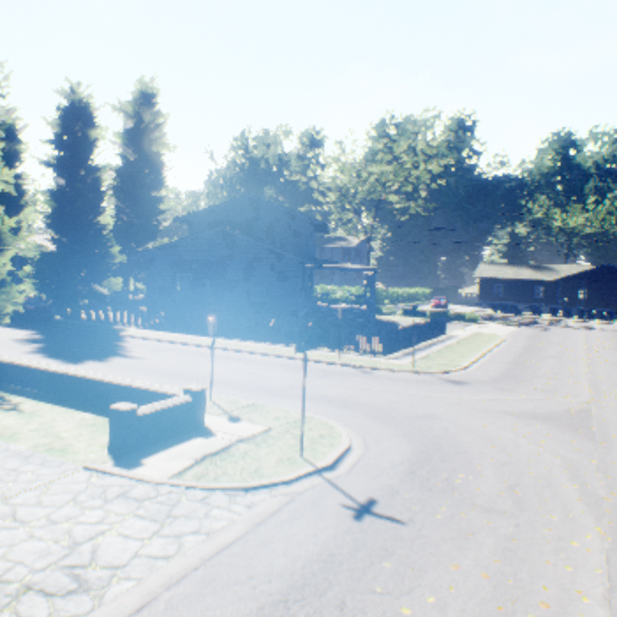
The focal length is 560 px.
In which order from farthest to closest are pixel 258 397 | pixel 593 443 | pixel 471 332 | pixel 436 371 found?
pixel 471 332
pixel 436 371
pixel 258 397
pixel 593 443

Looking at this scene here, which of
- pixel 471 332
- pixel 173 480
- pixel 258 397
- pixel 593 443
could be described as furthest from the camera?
pixel 471 332

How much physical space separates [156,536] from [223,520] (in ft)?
3.68

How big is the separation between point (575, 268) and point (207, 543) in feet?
287

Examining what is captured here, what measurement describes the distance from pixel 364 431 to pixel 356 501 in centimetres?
451

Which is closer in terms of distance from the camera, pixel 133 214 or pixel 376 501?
pixel 376 501

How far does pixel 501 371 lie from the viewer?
26393 mm

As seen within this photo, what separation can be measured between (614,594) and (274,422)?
7757 millimetres

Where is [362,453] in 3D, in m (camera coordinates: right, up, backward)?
(1.02, -3.03, -12.74)

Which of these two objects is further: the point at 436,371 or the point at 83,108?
the point at 83,108

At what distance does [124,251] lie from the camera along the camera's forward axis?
57734 millimetres

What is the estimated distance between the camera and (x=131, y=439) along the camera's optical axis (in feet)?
36.6

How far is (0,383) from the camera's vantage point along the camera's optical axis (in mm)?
15870

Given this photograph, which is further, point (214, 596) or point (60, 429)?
point (60, 429)

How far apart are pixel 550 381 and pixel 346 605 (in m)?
19.5

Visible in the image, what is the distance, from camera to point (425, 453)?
13.2m

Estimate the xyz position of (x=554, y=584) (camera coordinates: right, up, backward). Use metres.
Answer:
(2.97, -3.40, -8.13)

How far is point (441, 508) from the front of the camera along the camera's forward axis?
33.4ft

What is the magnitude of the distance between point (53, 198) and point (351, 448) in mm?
29197

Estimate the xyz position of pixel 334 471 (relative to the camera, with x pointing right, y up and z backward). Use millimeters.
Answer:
(392, -3097, -11525)

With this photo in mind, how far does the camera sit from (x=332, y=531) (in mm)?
8835

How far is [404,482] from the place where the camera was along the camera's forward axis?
11.3 metres

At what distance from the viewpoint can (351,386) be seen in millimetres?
20072
